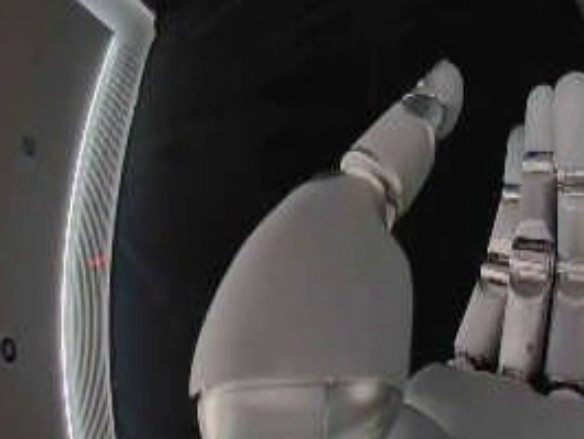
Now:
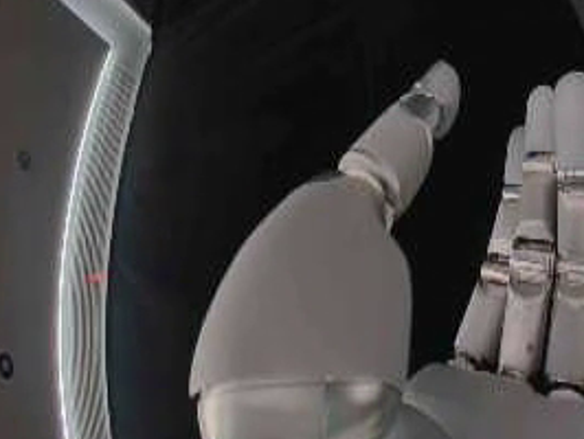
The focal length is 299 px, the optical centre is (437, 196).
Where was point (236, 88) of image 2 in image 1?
[239, 74]
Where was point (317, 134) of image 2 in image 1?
[319, 118]
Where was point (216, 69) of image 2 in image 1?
[219, 55]
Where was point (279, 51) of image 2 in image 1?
[282, 37]
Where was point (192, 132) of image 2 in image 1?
[195, 118]
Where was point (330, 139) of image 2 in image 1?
[332, 122]
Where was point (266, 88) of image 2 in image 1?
[269, 74]
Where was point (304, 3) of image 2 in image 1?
out of view
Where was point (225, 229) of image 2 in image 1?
[227, 212]
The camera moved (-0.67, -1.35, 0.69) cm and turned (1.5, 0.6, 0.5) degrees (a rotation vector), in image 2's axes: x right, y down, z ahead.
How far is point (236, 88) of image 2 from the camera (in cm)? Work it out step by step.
Match in image 1: (239, 74)
Lens distortion: too large to triangulate
Depth ≈ 85.4 cm
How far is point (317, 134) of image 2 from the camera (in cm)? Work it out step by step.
Match in image 1: (319, 118)
Lens distortion: too large to triangulate
Depth ≈ 74.3 cm
